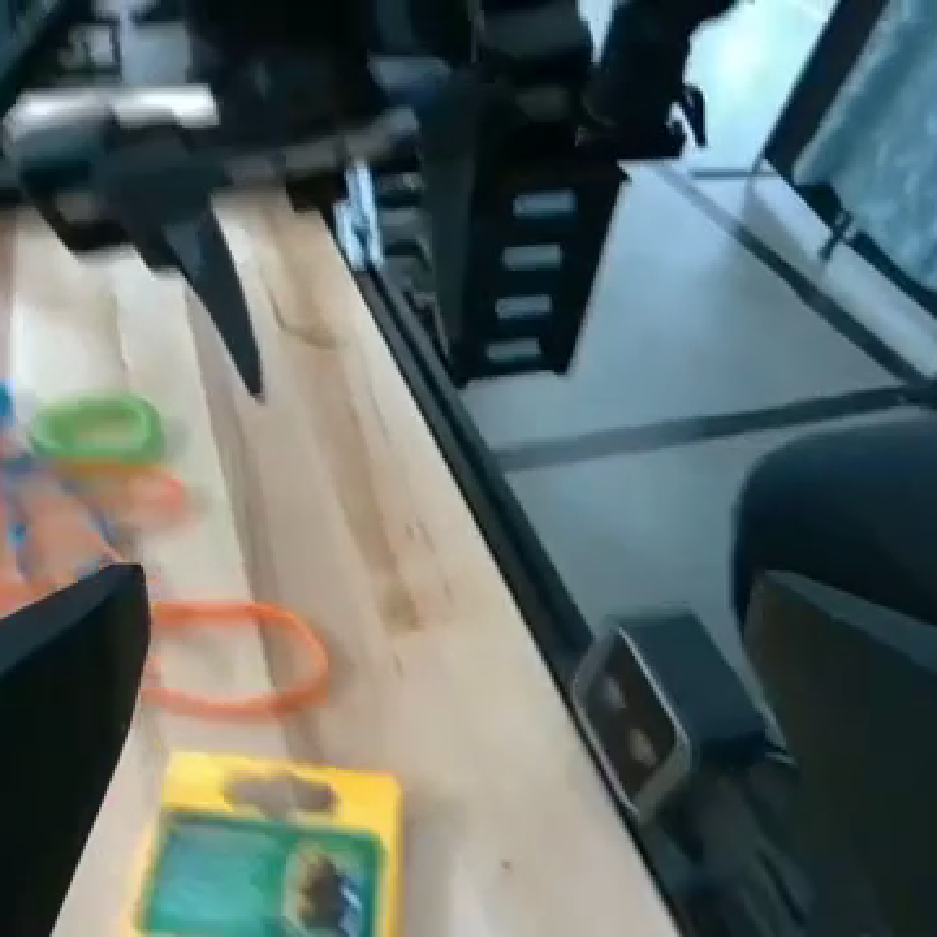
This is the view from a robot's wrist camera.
The lateral and vertical move bringing the gripper in line with the yellow-and-green crayon box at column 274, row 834 is 3.9cm to the left and 12.1cm down.
The approach depth from the fingertips to the yellow-and-green crayon box is about 9.2cm.
